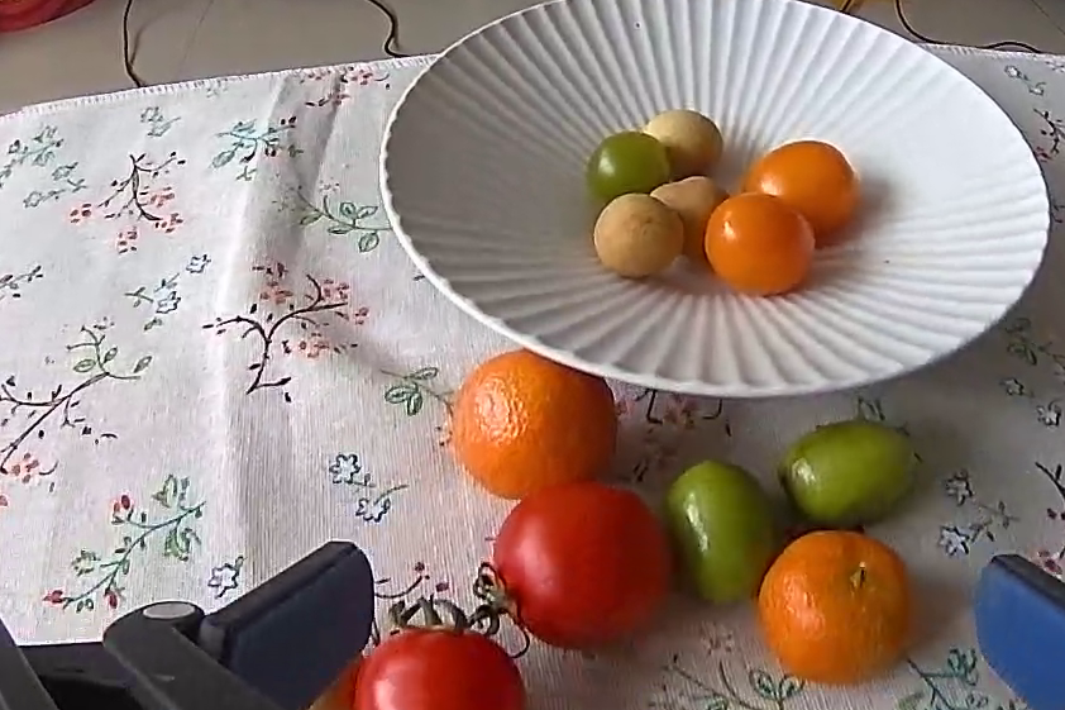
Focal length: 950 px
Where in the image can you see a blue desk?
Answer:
no blue desk in this image
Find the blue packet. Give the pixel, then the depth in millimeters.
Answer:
no blue packet in view
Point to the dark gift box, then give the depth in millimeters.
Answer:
dark gift box not found
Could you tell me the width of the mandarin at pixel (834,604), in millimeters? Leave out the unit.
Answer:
35
